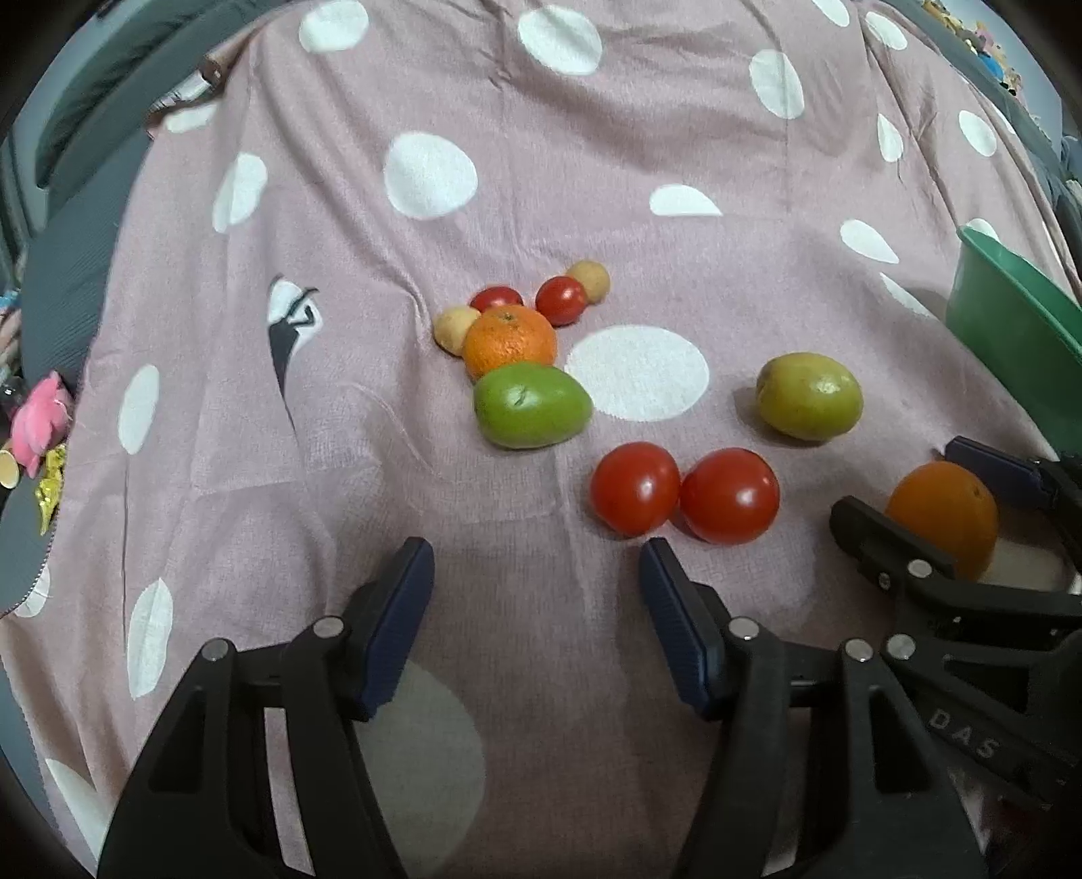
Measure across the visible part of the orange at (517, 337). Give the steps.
Actual size ≈ 3.9 cm
Edges: (462, 348), (554, 330)
Size in the image = √((554 − 462)² + (348 − 330)²) = 94 px
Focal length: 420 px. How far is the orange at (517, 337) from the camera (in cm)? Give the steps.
Depth = focal length × actual size / size in the image = 420 × 3.9 / 94 = 17.4 cm
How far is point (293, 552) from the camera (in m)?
0.134
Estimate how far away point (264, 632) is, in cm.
11.1
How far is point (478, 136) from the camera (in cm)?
23.1
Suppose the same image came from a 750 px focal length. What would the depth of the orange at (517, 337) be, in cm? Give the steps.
Depth = focal length × actual size / size in the image = 750 × 3.9 / 94 = 31.1 cm
